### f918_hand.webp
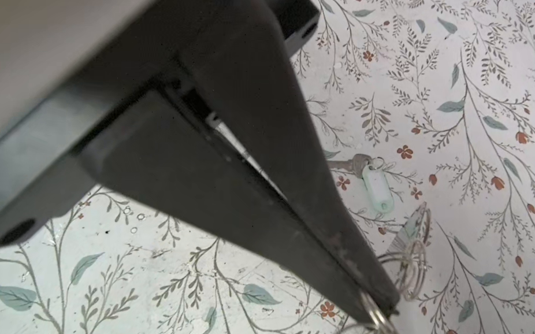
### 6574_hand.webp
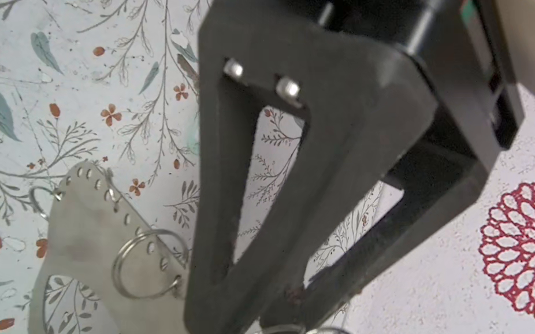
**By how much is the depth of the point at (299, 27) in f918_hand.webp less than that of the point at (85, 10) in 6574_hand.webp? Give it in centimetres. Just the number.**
16.6

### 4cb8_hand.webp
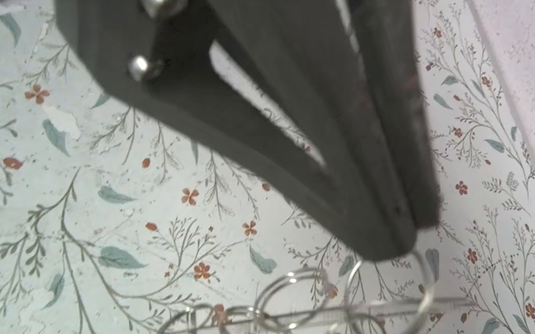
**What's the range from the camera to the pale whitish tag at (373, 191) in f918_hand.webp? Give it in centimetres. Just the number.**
36.9

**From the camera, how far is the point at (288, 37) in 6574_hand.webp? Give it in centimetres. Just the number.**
8.5

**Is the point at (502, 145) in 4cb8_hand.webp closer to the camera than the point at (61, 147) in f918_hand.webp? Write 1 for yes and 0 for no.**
0

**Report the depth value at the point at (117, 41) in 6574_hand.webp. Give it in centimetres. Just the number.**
31.4

